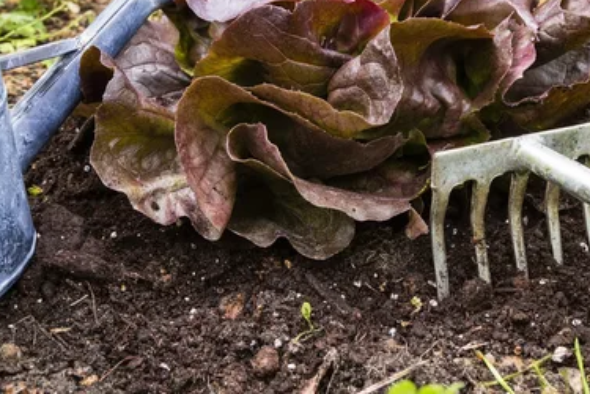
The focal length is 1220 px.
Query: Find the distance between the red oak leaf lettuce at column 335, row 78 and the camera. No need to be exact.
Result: 59 cm
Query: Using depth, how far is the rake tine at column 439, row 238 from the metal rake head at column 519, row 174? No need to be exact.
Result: 5 cm
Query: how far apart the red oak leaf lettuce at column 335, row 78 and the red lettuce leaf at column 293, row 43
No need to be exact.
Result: 3 cm
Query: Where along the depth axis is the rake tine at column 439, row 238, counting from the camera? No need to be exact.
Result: 58 cm
